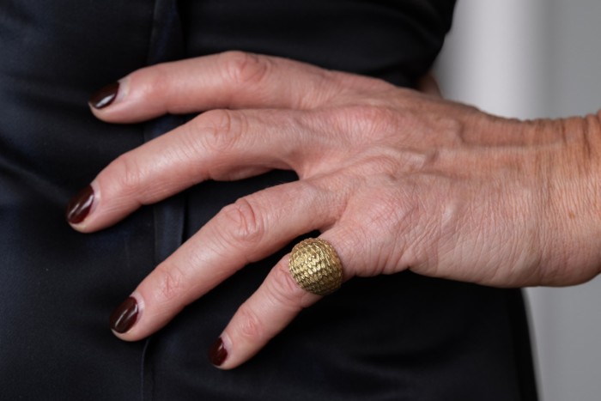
Looking at the picture, what's the actual width of the textured gold ring located at [316, 266], in centimeters?
1.9 cm
i need the depth for the textured gold ring located at [316, 266]
Use centimeters.
36.1 cm
